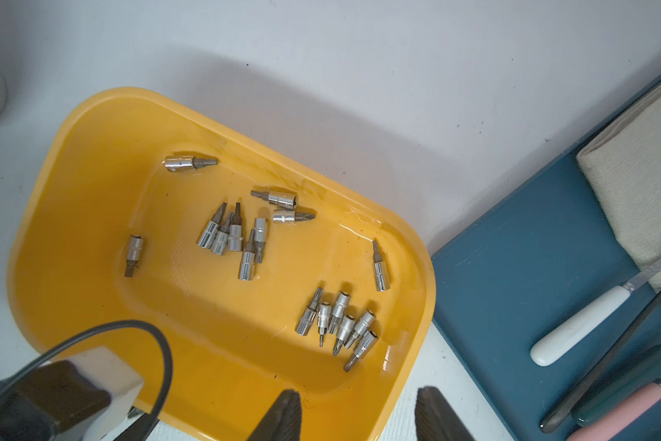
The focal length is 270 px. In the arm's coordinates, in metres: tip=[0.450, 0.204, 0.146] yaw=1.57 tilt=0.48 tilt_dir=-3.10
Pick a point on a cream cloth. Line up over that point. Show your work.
Cream cloth: pixel (642, 163)
Where the gripper would land: (340, 310)
Gap right in the picture ≈ 0.219 m
Gap up in the picture ≈ 0.108 m
Picture right, in the arm's axes = (cos(yaw), sin(yaw)) = (cos(1.57), sin(1.57)) = (0.001, 1.000)
Picture up, in the arm's axes = (-sin(yaw), cos(yaw)) = (-1.000, 0.001)
Move = gap right × picture right + gap up × picture up = 0.219 × (0.001, 1.000) + 0.108 × (-1.000, 0.001) = (-0.108, 0.219) m
Goal = tip + move = (0.450, 0.204) + (-0.108, 0.219) = (0.342, 0.423) m
Length of the move = √((-0.108)² + 0.219²) = 0.244 m
Lined up already (within 0.02 m)? 0.244 ≥ 0.02, so no
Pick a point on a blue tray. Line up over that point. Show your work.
Blue tray: pixel (539, 256)
Where the gripper would land: (340, 310)
Gap right in the picture ≈ 0.162 m
Gap up in the picture ≈ 0.043 m
Picture right, in the arm's axes = (cos(yaw), sin(yaw)) = (cos(1.57), sin(1.57)) = (0.001, 1.000)
Picture up, in the arm's axes = (-sin(yaw), cos(yaw)) = (-1.000, 0.001)
Move = gap right × picture right + gap up × picture up = 0.162 × (0.001, 1.000) + 0.043 × (-1.000, 0.001) = (-0.043, 0.162) m
Goal = tip + move = (0.450, 0.204) + (-0.043, 0.162) = (0.407, 0.366) m
Length of the move = √((-0.043)² + 0.162²) = 0.168 m
Lined up already (within 0.02 m)? 0.168 ≥ 0.02, so no
